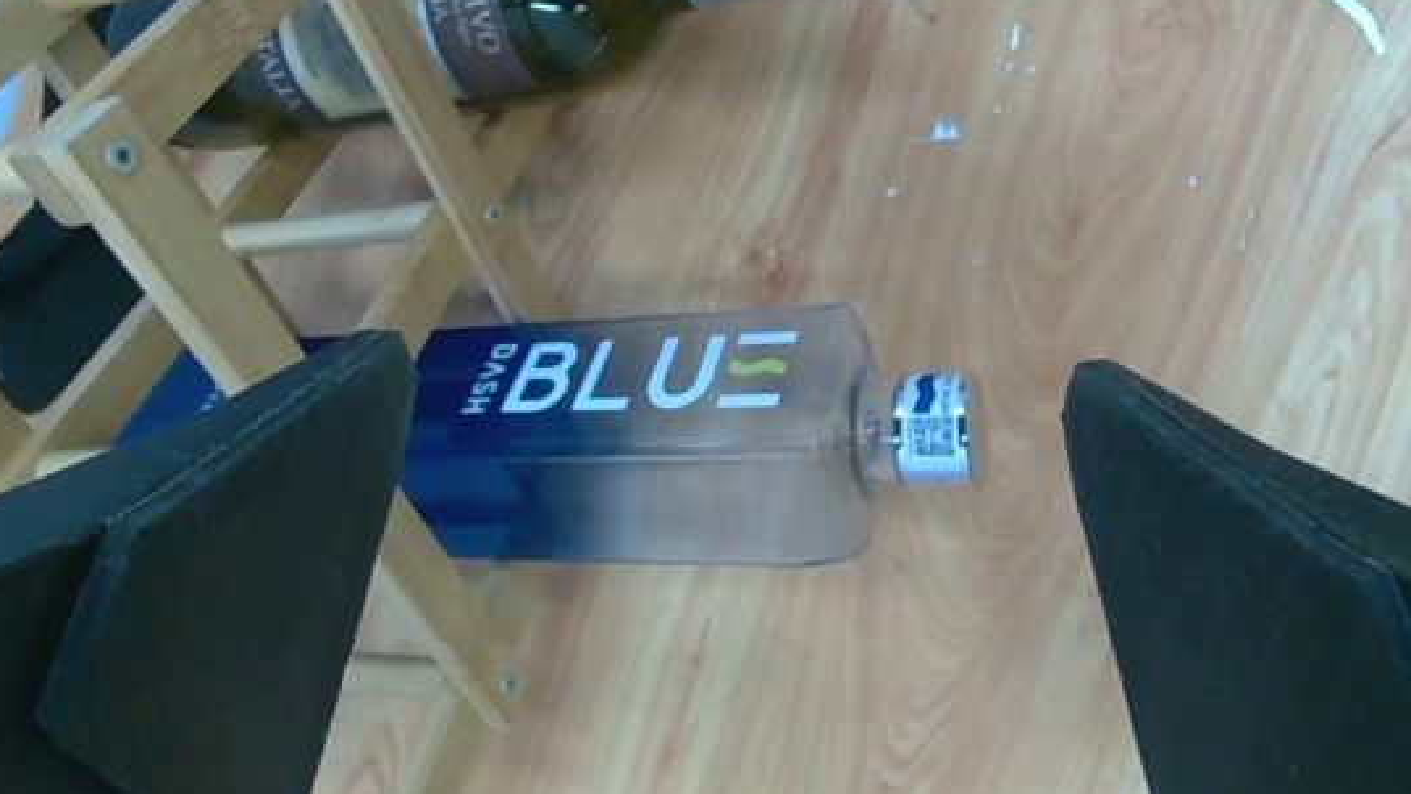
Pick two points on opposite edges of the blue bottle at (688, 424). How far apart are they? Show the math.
Physical size ≈ 7.4 cm
Opposite edges: (688, 316), (688, 561)
Size in the image = 561 - 316 = 245 px
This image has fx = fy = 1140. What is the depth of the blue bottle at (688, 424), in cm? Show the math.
Distance from the camera = focal length * physical size / size in the image = 1140 * 7.4 / 245 = 34.4 cm
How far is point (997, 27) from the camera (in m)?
0.407
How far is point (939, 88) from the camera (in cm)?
41.3
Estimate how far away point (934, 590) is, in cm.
39.9
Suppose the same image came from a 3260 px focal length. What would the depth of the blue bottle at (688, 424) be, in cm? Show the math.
Distance from the camera = focal length * physical size / size in the image = 3260 * 7.4 / 245 = 98.5 cm
